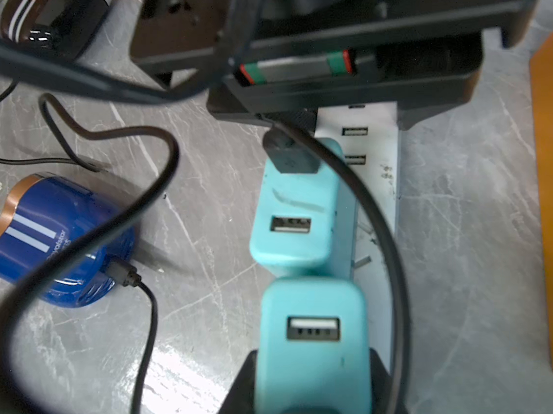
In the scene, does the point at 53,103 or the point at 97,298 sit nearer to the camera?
the point at 97,298

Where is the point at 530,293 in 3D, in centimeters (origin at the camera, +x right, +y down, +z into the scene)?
(11.9, 3.8, 14.5)

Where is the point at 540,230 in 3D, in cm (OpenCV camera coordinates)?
(12.9, 1.1, 14.8)

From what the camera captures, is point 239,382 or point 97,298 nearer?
point 239,382

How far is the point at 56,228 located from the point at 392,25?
7.39 inches

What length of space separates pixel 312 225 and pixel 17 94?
26.2 cm

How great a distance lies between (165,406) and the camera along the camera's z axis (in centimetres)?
18.2

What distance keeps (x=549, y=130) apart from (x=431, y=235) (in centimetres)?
7.3

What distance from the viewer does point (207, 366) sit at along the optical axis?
180 millimetres

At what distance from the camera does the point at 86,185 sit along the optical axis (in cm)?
22.3

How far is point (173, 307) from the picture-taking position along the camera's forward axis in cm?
19.1

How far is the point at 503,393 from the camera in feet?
0.464

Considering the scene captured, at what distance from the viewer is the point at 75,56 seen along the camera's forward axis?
0.796 ft

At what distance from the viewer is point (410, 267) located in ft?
0.529

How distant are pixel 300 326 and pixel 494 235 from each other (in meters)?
0.126

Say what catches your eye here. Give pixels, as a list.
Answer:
- blue electric shaver (55,239)

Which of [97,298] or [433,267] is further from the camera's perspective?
[97,298]

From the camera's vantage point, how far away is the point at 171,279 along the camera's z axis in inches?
7.66
